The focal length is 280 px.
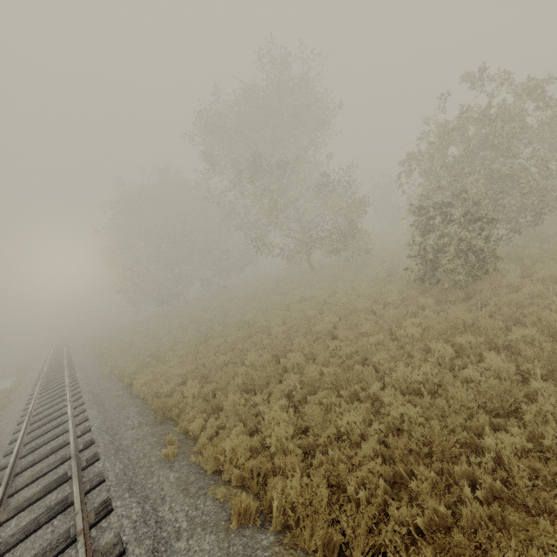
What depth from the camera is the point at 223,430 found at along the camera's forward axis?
7.09 meters

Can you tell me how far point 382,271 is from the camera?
16.1m

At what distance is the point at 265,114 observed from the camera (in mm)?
21125

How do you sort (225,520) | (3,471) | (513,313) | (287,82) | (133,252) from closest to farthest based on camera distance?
(225,520) < (513,313) < (3,471) < (287,82) < (133,252)

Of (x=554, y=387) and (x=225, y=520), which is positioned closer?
(x=225, y=520)

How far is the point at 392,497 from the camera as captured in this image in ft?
14.2

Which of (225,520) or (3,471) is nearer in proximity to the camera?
(225,520)

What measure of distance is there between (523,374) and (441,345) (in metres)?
1.59

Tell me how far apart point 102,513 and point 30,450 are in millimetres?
6367

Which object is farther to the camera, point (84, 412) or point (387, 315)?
point (84, 412)

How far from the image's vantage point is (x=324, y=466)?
5.06 metres

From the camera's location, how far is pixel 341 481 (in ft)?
15.4

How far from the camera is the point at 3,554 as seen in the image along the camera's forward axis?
5148 mm

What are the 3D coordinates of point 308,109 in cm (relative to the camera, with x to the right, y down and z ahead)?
(216, -1218, 2003)

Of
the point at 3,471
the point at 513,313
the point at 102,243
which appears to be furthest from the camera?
the point at 102,243

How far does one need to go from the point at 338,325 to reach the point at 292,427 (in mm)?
5635

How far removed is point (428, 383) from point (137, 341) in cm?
2464

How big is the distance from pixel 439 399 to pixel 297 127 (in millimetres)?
23464

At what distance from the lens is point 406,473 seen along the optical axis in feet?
14.7

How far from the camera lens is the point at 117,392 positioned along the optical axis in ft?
39.6

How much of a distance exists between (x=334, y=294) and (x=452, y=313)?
311 inches

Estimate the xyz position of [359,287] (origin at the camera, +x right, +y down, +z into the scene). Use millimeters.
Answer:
(4321, 485, 14789)

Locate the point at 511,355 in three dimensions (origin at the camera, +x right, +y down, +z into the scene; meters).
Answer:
(5.37, 1.77, 6.42)
